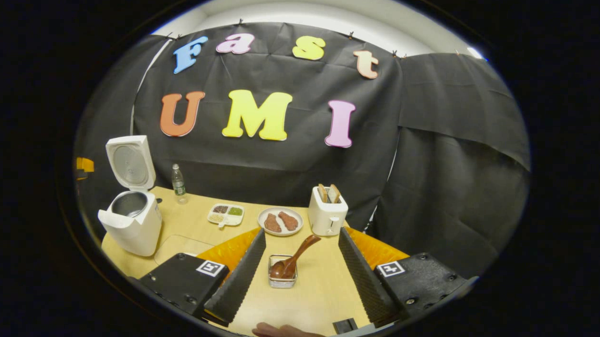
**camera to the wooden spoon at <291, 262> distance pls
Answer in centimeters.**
32.7

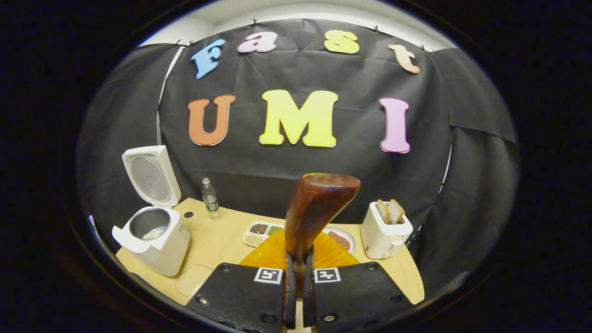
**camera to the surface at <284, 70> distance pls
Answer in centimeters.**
62.2

